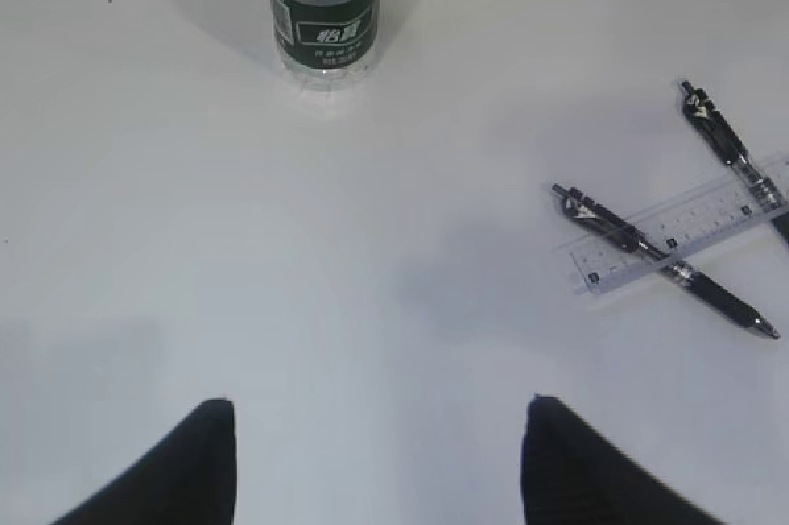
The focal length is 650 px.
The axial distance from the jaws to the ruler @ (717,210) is 27 centimetres.
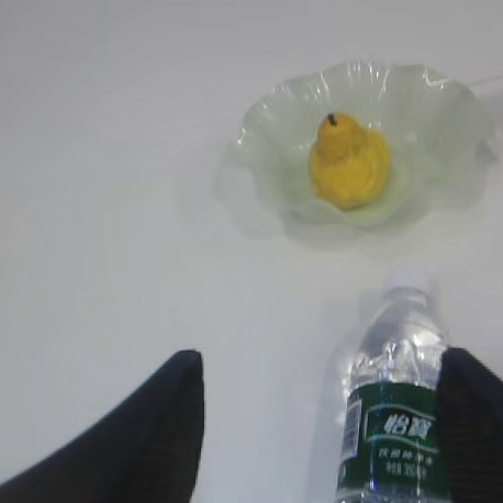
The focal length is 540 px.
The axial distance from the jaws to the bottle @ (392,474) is 10 centimetres.
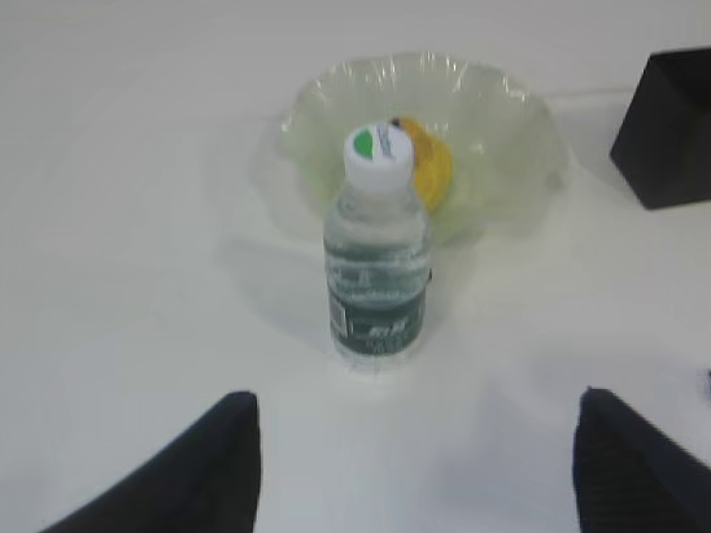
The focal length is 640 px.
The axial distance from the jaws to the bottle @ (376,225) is 20 centimetres.
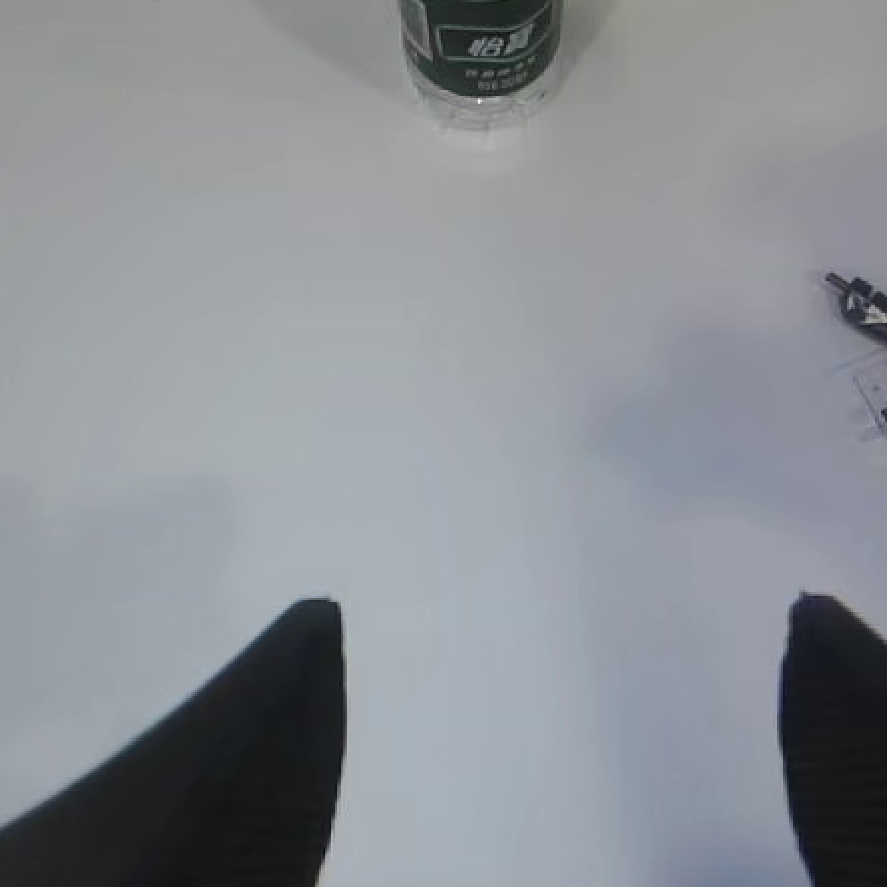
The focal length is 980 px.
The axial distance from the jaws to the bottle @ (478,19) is 25 centimetres.
